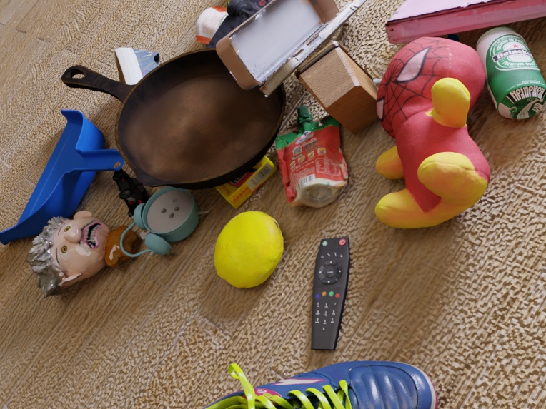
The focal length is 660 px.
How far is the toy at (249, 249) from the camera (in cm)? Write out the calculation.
Edges: (249, 211), (249, 288)
Actual size across the view ≈ 9.0 cm
Apparent size = 288 − 211 = 77 px
Distance = focal length × actual size ÷ apparent size = 660 × 9.0 ÷ 77 = 77.1 cm
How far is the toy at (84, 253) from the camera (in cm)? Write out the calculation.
Edges: (32, 270), (125, 226)
Actual size across the view ≈ 14.2 cm
Apparent size = √((125 − 32)² + (270 − 226)²) = 103 px
Distance = focal length × actual size ÷ apparent size = 660 × 14.2 ÷ 103 = 91.0 cm
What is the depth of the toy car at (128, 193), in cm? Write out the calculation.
Edges: (114, 172), (134, 212)
Actual size across the view ≈ 6.5 cm
Apparent size = √((134 − 114)² + (212 − 172)²) = 45 px
Distance = focal length × actual size ÷ apparent size = 660 × 6.5 ÷ 45 = 95.3 cm
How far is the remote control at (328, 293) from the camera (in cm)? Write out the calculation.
Edges: (335, 237), (322, 350)
Actual size across the view ≈ 12.1 cm
Apparent size = √((335 − 322)² + (350 − 237)²) = 114 px
Distance = focal length × actual size ÷ apparent size = 660 × 12.1 ÷ 114 = 70.1 cm
